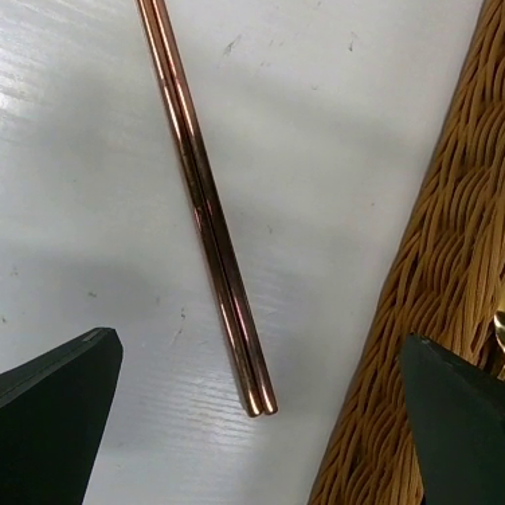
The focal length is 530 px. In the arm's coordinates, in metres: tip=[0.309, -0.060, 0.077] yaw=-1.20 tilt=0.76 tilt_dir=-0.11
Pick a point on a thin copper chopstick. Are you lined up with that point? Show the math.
Thin copper chopstick: at (251, 370)
Going straight down, the gripper lands at: (193, 290)
Error right in the picture ≈ 0.024 m
Error up in the picture ≈ -0.036 m
Picture right, in the arm's axes = (cos(yaw), sin(yaw)) = (cos(-1.20), sin(-1.20)) = (0.362, -0.932)
Picture up, in the arm's axes = (-sin(yaw), cos(yaw)) = (0.932, 0.362)
Move = error right × picture right + error up × picture up = 0.024 × (0.362, -0.932) + (-0.036) × (0.932, 0.362) = (-0.025, -0.035) m
New position = tip + move = (0.309, -0.060) + (-0.025, -0.035) = (0.284, -0.095) m
Length of the move = √((-0.025)² + (-0.035)²) = 0.043 m
Lined up (within 0.02 m)? 0.043 ≥ 0.02, so no
